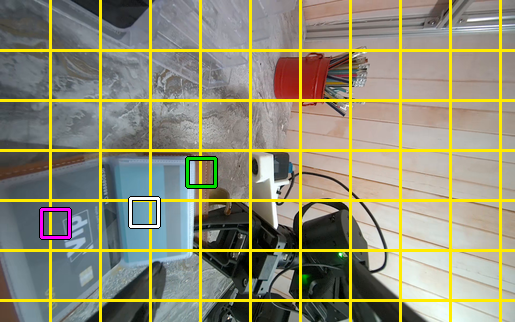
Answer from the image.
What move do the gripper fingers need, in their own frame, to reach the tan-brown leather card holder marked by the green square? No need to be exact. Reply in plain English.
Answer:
The move that takes the tool tip to the tan-brown leather card holder marked by the green square, in its own frame, is 2 inches left, 0 inches up and 4 inches forward.
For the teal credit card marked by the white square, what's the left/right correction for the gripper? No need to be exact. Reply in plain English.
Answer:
Taken left-right from the claw, the teal credit card marked by the white square is located 3 inches left.
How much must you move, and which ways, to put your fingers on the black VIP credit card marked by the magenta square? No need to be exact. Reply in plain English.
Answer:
To bring the fingertips to the black VIP credit card marked by the magenta square, the gripper must move 5 inches left, 0 inches up and 1 inch forward.
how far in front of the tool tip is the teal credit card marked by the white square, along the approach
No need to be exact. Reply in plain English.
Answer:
Measured along the approach axis, the fingertips are short of the teal credit card marked by the white square by 2 inches.
